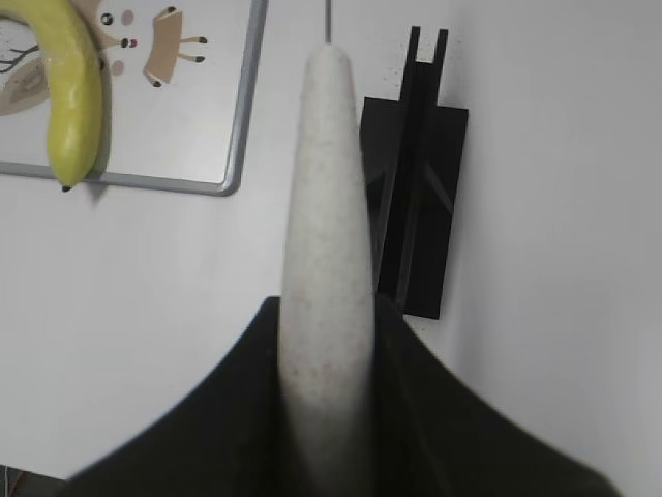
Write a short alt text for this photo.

A robot's wrist view of a white table with a yellow banana on a patterned tray and a black object beyond the gripper.

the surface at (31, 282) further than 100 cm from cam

No

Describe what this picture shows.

A pale, elongated shape and dark gripper parts fill the middle of the view above a white surface, with a black object behind them and a banana on a grey-edged tray at the upper left.

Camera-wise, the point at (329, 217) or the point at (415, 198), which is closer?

The point at (329, 217)

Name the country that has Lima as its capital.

Lima is the capital of Peru.

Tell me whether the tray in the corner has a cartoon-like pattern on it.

Yes, the tray has a cartoon-like pattern printed on it.

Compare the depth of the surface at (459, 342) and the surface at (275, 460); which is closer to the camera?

The surface at (275, 460)

